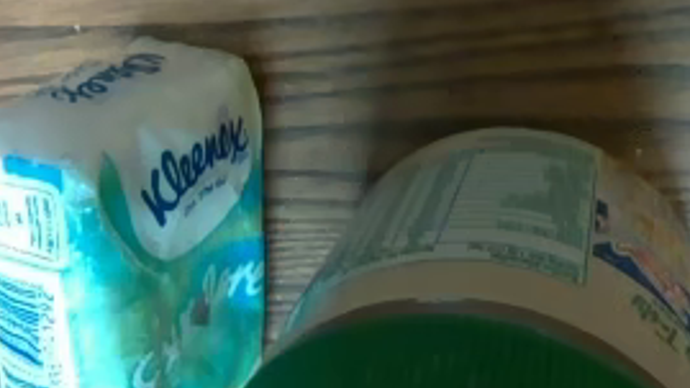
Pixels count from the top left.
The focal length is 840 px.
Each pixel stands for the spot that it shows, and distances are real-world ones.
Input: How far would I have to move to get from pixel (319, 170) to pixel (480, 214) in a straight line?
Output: 56 mm.
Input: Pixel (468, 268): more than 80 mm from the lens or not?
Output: Yes.
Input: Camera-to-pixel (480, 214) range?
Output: 113 mm.
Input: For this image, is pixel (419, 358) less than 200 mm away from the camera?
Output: Yes.
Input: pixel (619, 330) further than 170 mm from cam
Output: No.
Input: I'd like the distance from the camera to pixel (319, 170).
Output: 164 mm.
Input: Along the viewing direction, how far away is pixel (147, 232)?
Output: 128 mm.
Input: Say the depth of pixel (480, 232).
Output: 108 mm.
